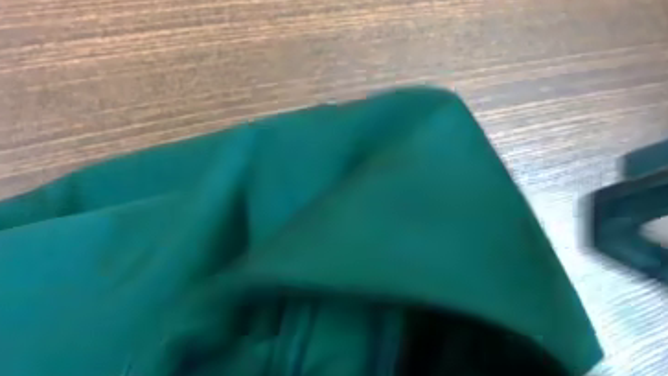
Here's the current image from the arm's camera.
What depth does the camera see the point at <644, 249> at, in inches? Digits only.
5

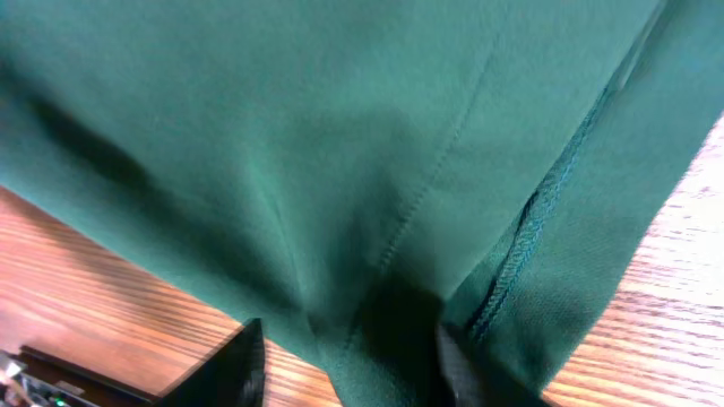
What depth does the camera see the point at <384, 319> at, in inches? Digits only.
4

